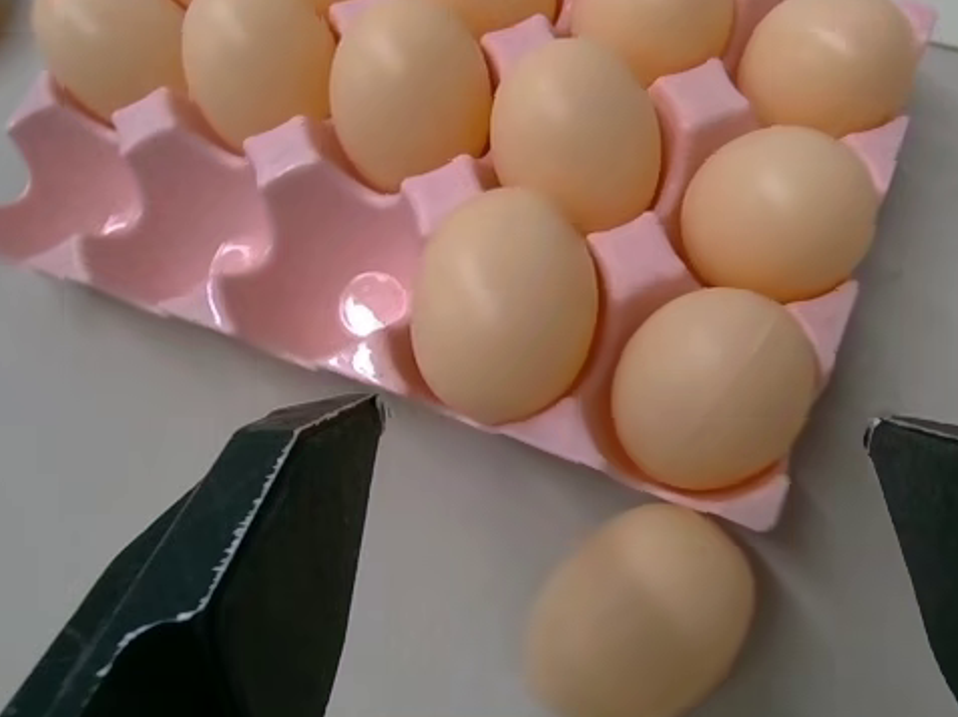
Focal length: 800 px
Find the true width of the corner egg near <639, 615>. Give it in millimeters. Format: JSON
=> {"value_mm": 48}
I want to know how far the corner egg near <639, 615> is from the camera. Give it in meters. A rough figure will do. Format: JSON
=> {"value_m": 0.15}
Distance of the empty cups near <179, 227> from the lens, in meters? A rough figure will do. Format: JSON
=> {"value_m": 0.22}
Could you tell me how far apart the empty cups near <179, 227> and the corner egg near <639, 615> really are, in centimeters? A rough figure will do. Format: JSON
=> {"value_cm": 16}
